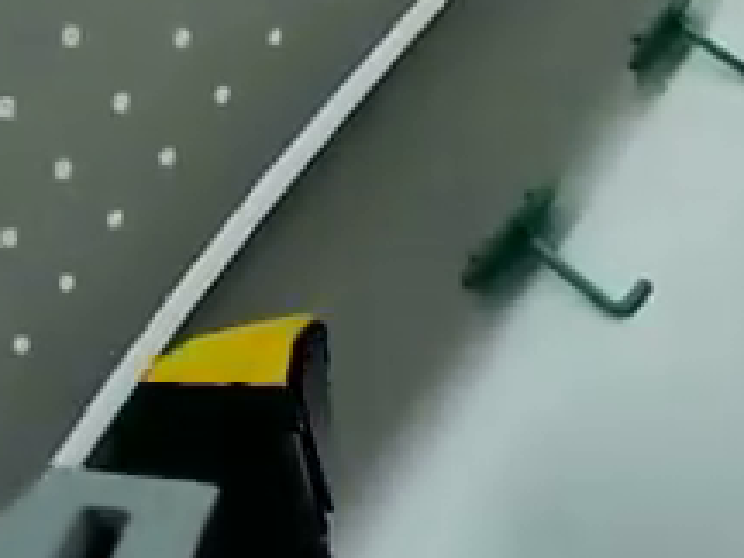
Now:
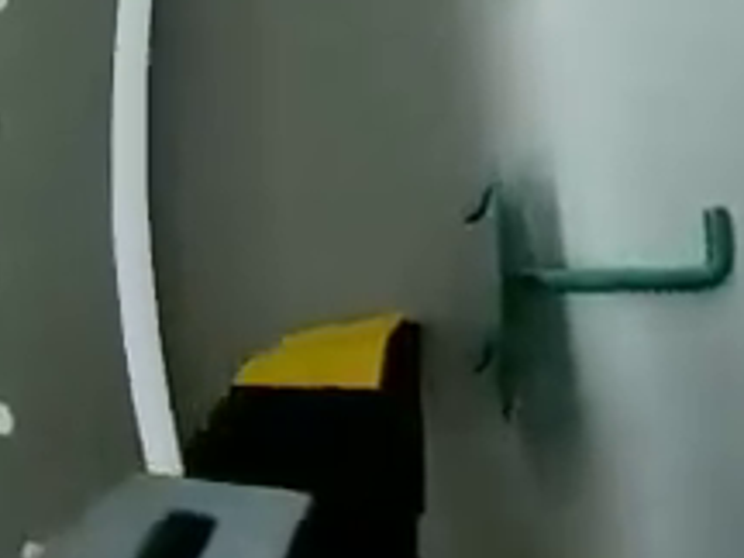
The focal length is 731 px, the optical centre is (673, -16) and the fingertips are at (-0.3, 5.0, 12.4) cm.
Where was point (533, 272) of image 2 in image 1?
[537, 241]
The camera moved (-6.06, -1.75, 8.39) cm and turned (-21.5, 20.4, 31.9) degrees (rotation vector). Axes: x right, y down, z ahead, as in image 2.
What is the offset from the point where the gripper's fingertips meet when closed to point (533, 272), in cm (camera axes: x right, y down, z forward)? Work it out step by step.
In image 1: (537, 241)
Lens distortion: large, but it mostly cancels out here
Corrected for the turn = (537, 241) rotated by (21.5, -20.4, -31.9) degrees = (365, 85)
Shift in y = 85 - 272 = -187 px
Pixels from centre = 85 - (-16) = 101 px
Depth = (focal length * move down - pixels from centre * move ahead) / shift = (731 * (-1.75) - 101 * 8.39) / (-187) = (-1279.25 - 847.39) / (-187) = -2126.64 / (-187) = 11.4 cm
Right of the camera ≈ -2.4 cm
Down from the camera ≈ 4.8 cm
Offset = (right, down, depth) - fingertips = (-2.4, 4.8, 11.4) - (-0.3, 5.0, 12.4) = (-2.1, -0.2, -1.0) cm
Is that point where the fingertips would close? maybe
